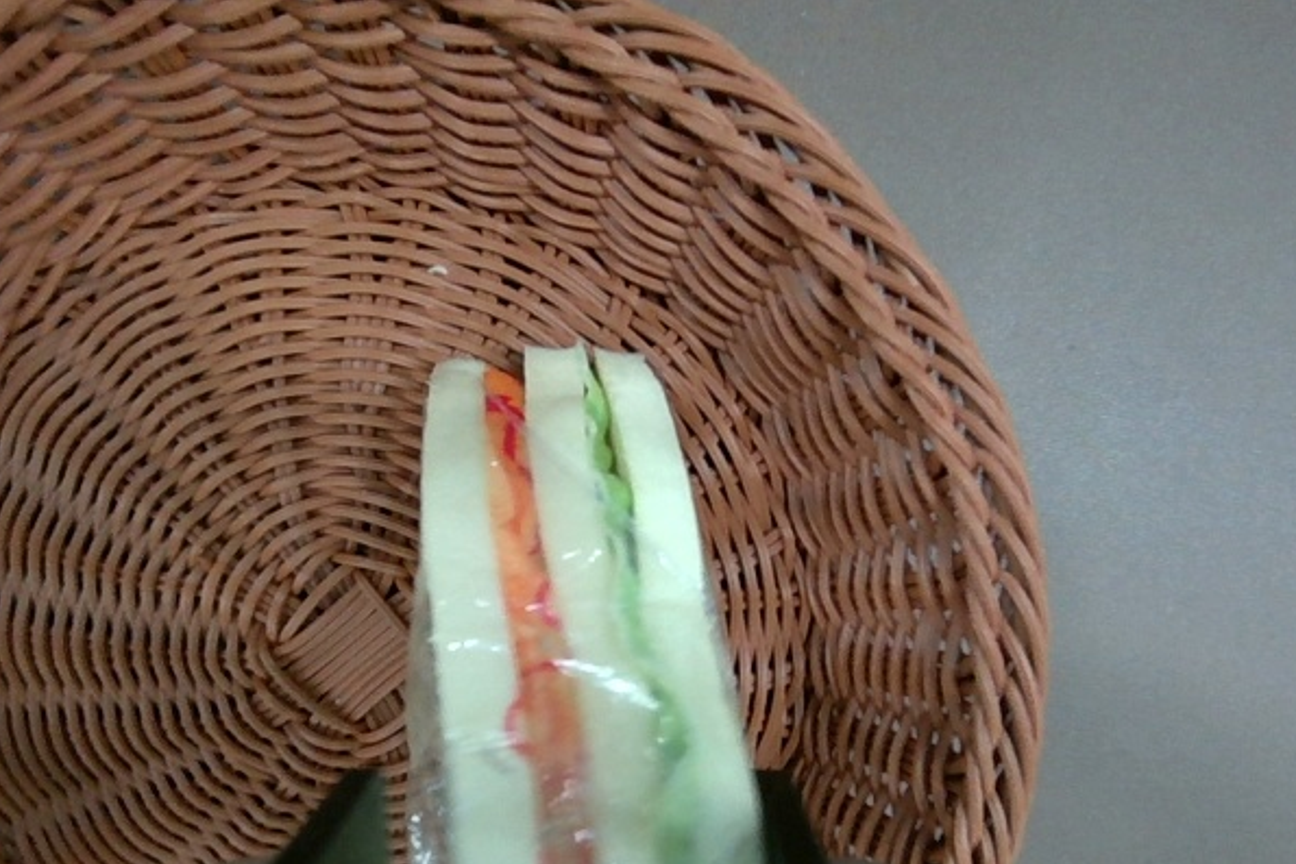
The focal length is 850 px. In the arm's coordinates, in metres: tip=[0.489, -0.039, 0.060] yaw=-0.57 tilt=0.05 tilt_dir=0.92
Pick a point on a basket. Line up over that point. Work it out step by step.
Basket: pixel (197, 388)
Spot straight below the gripper: (572, 801)
Gap right in the picture ≈ -0.090 m
Gap up in the picture ≈ 0.083 m
Picture right, in the arm's axes = (cos(yaw), sin(yaw)) = (cos(-0.57), sin(-0.57)) = (0.842, -0.540)
Picture up, in the arm's axes = (-sin(yaw), cos(yaw)) = (0.540, 0.842)
Move = gap right × picture right + gap up × picture up = -0.090 × (0.842, -0.540) + 0.083 × (0.540, 0.842) = (-0.031, 0.118) m
Goal = tip + move = (0.489, -0.039) + (-0.031, 0.118) = (0.458, 0.079) m
Distance to move = √((-0.031)² + 0.118²) = 0.122 m
Already lined up (within 0.02 m)? 0.122 ≥ 0.02, so no
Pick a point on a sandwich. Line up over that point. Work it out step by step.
Sandwich: pixel (576, 717)
Spot straight below the gripper: (572, 801)
Gap right in the picture ≈ 0.003 m
Gap up in the picture ≈ 0.028 m
Picture right, in the arm's axes = (cos(yaw), sin(yaw)) = (cos(-0.57), sin(-0.57)) = (0.842, -0.540)
Picture up, in the arm's axes = (-sin(yaw), cos(yaw)) = (0.540, 0.842)
Move = gap right × picture right + gap up × picture up = 0.003 × (0.842, -0.540) + 0.028 × (0.540, 0.842) = (0.018, 0.022) m
Goal = tip + move = (0.489, -0.039) + (0.018, 0.022) = (0.507, -0.017) m
Distance to move = √(0.018² + 0.022²) = 0.028 m
Already lined up (within 0.02 m)? 0.028 ≥ 0.02, so no
